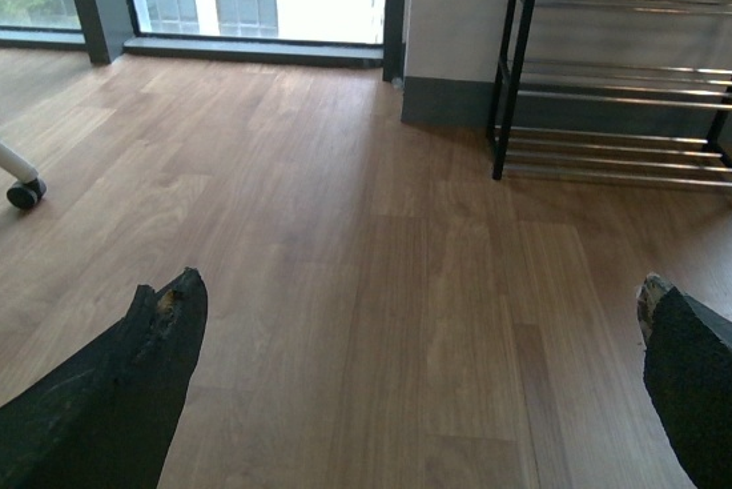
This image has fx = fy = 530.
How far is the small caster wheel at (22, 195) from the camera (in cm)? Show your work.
Real size: about 6.5 cm
Edges: (13, 205), (40, 179)
Size in pixels = sqrt((40 - 13)^2 + (205 - 179)^2) = 37 px
Depth = focal length * real size / size in pixels = 530 * 6.5 / 37 = 93.1 cm
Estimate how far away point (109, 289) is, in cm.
78.5
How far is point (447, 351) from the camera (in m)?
0.705
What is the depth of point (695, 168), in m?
1.074
